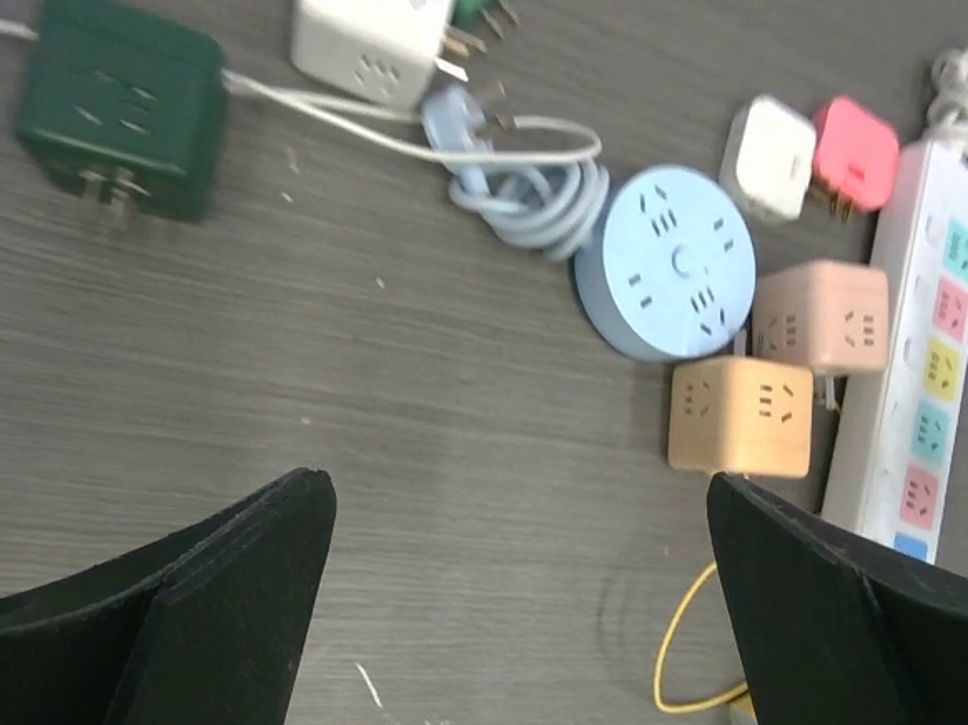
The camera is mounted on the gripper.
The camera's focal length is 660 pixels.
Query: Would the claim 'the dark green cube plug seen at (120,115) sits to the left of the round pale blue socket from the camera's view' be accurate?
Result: Yes
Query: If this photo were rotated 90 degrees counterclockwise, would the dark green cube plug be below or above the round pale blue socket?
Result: Below
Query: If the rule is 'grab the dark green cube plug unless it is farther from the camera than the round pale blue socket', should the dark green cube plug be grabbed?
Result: Yes
